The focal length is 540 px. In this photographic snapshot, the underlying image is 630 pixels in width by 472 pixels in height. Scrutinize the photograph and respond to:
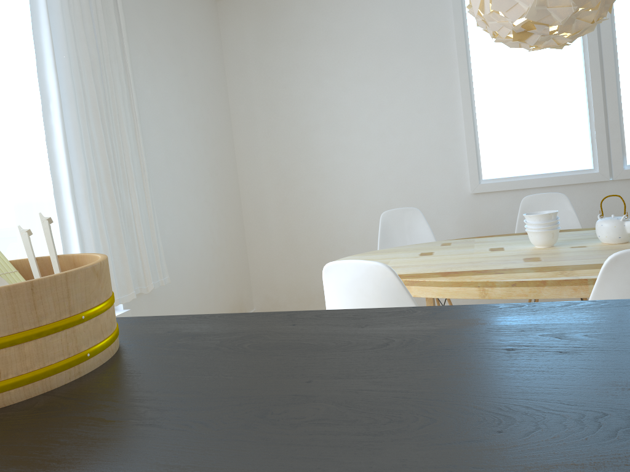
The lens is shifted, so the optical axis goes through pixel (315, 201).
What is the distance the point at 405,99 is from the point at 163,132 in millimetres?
1815

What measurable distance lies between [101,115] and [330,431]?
2.74m

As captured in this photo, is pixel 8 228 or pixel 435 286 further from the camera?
pixel 8 228

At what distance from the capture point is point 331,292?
5.78ft

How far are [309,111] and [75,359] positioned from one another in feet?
12.6

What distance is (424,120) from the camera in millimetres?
4142

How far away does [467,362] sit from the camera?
600 mm

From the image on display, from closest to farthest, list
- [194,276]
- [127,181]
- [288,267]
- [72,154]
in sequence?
[72,154] → [127,181] → [194,276] → [288,267]

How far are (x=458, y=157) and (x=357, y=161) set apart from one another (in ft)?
2.56

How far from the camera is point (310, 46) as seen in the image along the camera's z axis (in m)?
4.35

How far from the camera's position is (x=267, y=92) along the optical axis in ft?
14.7

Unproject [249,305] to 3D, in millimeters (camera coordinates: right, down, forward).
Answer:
(-554, 876, 4604)

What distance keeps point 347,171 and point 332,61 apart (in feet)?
2.90

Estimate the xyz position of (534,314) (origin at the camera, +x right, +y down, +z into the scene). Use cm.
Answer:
(30, 16, 75)

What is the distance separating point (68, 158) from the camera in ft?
8.63

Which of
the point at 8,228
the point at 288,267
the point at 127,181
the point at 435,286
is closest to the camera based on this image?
the point at 435,286

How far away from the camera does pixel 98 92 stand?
2.87 meters

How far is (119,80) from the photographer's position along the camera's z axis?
3081 mm

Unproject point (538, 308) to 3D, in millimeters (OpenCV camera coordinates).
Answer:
(317, 152, 773)

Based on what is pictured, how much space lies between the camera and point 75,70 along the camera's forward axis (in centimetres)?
273

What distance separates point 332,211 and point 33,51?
2.44 meters

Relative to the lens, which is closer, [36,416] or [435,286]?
[36,416]

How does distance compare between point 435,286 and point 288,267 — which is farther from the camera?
point 288,267
